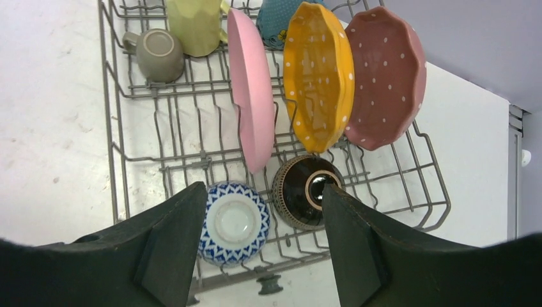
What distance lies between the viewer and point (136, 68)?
1.391 feet

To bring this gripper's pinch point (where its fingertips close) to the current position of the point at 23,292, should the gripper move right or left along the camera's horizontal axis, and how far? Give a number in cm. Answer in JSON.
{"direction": "left", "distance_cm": 3.5}

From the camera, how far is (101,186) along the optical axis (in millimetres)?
373

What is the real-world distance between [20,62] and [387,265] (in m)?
0.52

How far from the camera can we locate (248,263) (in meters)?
0.39

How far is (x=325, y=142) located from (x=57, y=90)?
1.254ft

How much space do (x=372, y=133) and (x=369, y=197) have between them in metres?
0.12

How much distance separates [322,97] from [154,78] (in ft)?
0.81

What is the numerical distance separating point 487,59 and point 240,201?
0.56 metres

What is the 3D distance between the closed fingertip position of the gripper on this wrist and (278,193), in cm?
24.5

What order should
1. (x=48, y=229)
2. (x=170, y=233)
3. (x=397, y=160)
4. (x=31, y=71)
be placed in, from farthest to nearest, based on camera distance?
(x=397, y=160)
(x=31, y=71)
(x=48, y=229)
(x=170, y=233)

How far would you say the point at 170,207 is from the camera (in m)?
0.10

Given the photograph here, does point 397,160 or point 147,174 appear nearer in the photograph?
point 147,174

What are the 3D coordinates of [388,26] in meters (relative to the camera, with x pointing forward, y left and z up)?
(0.354, -0.153, 0.163)

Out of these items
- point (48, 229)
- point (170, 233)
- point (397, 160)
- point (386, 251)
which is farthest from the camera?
point (397, 160)

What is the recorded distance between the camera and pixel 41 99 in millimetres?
383

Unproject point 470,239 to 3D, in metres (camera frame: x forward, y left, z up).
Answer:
(0.492, -0.361, -0.155)

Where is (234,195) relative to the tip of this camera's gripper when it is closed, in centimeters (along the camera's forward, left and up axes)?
(20.7, 4.2, -3.6)

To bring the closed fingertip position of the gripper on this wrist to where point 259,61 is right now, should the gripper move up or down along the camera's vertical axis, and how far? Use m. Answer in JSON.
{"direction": "up", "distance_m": 0.104}

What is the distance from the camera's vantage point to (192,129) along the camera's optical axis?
16.65 inches

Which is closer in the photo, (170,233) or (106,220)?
(170,233)

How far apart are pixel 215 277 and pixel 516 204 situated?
24.04 inches

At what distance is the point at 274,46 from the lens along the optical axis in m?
0.48

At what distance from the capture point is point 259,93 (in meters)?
0.26

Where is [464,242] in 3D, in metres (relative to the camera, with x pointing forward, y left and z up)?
(0.488, -0.347, -0.158)

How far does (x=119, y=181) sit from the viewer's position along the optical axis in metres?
0.38
